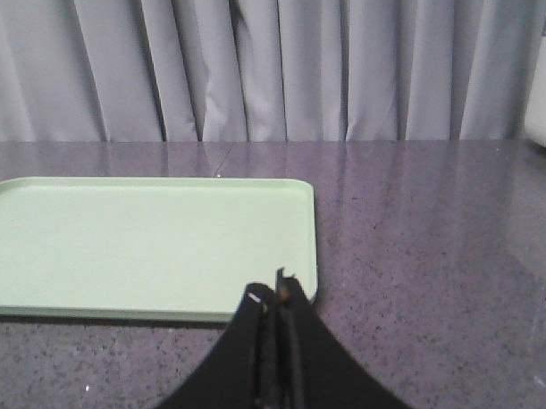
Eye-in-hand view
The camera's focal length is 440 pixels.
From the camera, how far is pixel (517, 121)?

Approximately 736 millimeters

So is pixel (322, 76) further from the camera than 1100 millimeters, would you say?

No

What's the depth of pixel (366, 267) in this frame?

Approximately 356 millimeters

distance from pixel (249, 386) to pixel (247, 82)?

Approximately 725 millimeters

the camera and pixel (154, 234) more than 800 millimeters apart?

No

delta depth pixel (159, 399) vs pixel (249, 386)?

Approximately 164 millimeters

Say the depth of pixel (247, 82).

Approximately 753 millimeters

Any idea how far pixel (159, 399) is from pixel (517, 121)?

Approximately 724 millimeters

